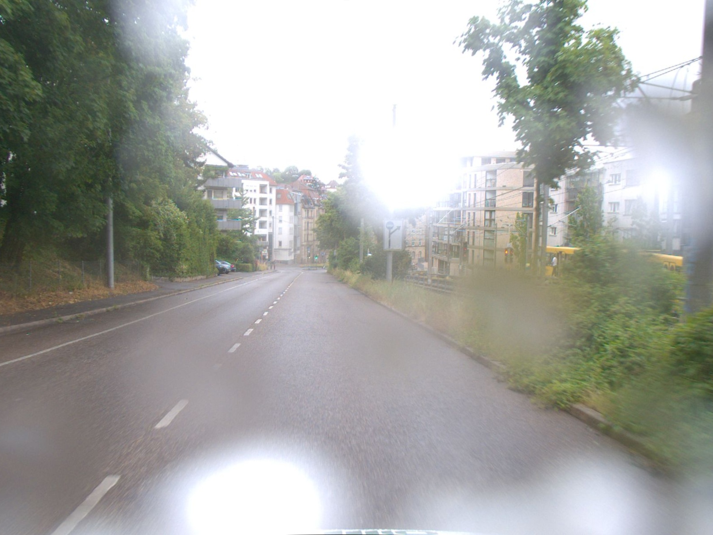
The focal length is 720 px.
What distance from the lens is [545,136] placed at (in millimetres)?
11502

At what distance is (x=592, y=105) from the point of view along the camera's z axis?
1168 cm

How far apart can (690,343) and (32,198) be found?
20545 millimetres

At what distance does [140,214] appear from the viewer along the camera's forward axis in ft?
99.9

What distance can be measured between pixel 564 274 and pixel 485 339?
8.27 feet

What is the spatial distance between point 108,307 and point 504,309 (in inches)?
555

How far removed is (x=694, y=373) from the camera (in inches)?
260

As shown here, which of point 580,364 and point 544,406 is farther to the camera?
point 580,364

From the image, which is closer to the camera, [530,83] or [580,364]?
[580,364]

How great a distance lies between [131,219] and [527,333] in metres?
24.8

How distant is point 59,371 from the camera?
1014cm

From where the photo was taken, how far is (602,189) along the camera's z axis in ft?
247

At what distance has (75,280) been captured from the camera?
89.1 ft

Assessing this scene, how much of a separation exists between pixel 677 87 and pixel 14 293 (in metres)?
19.4

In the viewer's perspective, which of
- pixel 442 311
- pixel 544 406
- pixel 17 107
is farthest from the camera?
pixel 442 311

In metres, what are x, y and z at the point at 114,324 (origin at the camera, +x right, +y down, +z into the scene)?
(-6.01, 1.36, 17.80)

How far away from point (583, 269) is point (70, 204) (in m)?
19.2

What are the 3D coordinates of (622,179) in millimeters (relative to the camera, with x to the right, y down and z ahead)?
(26086, -8208, 70987)

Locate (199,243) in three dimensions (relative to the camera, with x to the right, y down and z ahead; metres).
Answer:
(-11.28, -1.66, 51.41)

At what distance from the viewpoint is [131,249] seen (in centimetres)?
3278

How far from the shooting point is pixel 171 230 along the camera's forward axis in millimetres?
44458

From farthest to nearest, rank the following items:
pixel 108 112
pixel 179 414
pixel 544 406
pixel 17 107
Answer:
pixel 108 112 > pixel 17 107 > pixel 544 406 > pixel 179 414
